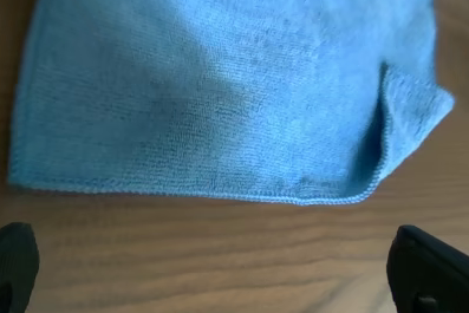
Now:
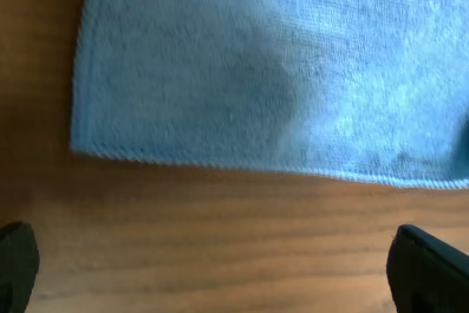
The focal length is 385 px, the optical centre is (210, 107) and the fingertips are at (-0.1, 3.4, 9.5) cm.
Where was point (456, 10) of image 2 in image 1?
[332, 58]
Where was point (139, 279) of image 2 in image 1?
[75, 296]
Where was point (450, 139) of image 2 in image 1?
[345, 164]
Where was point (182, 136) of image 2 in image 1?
[105, 168]
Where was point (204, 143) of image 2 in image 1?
[125, 173]
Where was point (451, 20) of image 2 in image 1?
[329, 67]
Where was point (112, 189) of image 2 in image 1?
[45, 217]
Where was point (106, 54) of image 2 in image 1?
[40, 105]
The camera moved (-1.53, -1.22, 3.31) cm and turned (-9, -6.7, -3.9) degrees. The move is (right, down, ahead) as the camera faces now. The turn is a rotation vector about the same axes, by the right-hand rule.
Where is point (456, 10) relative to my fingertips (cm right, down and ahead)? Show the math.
Match in image 1: (332, 58)
Lens distortion: small
With the camera's turn undone = (332, 58) rotated by (9, 6.7, 3.9) degrees = (394, 2)
Parallax in x = 394 - 456 = -62 px
Pixels from centre = 394 - 210 = 184 px
Depth = (focal length · move right - pixels from centre · move ahead) / parallax = (385 · (-1.53) - 184 · 3.31) / (-62) = (-589.05 - 609.04) / (-62) = -1198.09 / (-62) = 19.3 cm
Right of the camera ≈ 12.5 cm
Down from the camera ≈ -5.0 cm
Offset = (right, down, depth) - fingertips = (12.5, -5.0, 19.3) - (-0.1, 3.4, 9.5) = (12.6, -8.4, 9.8) cm
Between the fingers? no
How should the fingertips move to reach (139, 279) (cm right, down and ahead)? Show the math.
Match in image 1: (75, 296)
Lens distortion: small
With the camera's turn undone = (75, 296) rotated by (9, 6.7, 3.9) degrees = (121, 214)
Parallax in y = 214 - 279 = -65 px
Pixels from centre = 214 - 107 = 107 px
Depth = (focal length · move down - pixels from centre · move ahead) / parallax = (385 · (-1.22) - 107 · 3.31) / (-65) = (-469.7 - 354.17) / (-65) = -823.87 / (-65) = 12.7 cm
Right of the camera = (x - centre x) · depth / focal length = (139 - 210) · 12.7 / 385 = -2.3 cm
Down from the camera = (y - centre y) · depth / focal length = (279 - 107) · 12.7 / 385 = 5.7 cm
Offset = (right, down, depth) - fingertips = (-2.3, 5.7, 12.7) - (-0.1, 3.4, 9.5) = (-2.2, 2.3, 3.2) cm
Between the fingers? no
